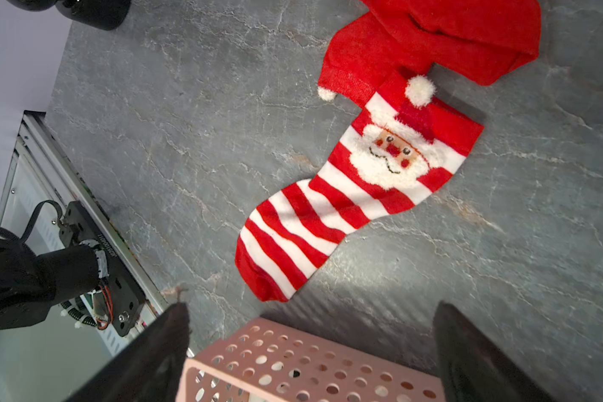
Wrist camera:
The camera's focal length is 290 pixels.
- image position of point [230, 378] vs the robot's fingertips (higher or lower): lower
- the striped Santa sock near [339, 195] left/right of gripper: right
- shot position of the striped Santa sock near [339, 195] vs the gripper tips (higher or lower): higher
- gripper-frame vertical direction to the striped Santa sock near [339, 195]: down
